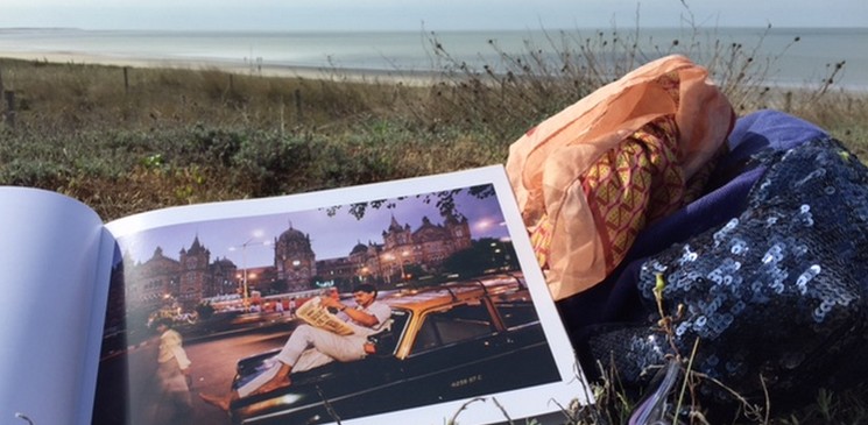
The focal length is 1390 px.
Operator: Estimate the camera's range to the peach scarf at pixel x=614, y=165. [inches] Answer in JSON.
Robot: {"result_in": 43.4}
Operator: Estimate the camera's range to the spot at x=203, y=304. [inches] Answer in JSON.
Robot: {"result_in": 41.8}
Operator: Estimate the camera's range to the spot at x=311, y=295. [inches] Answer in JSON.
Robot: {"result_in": 41.9}
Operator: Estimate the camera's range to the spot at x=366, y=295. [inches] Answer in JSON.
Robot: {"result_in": 41.9}
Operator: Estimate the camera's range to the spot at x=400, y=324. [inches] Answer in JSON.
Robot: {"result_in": 40.6}
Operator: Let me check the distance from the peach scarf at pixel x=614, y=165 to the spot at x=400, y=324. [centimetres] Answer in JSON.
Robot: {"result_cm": 21.9}
